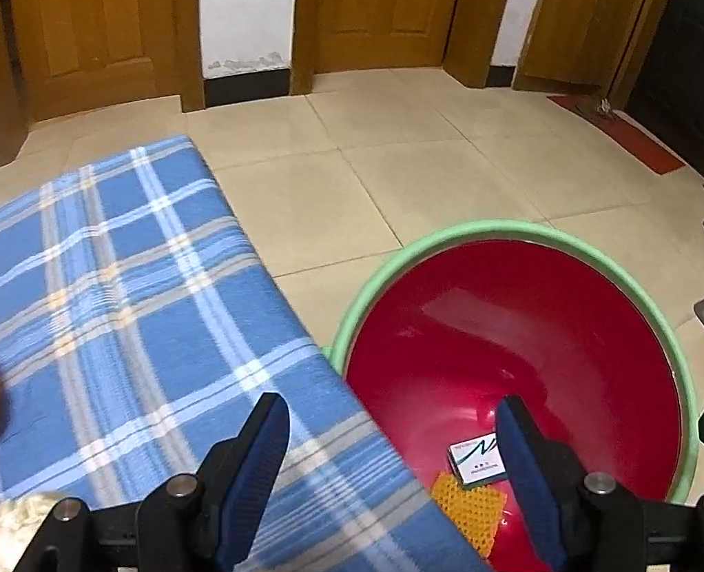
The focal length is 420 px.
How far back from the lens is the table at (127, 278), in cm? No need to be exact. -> 22 centimeters
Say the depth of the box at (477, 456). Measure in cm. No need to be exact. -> 40 centimeters
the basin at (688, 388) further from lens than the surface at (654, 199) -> no
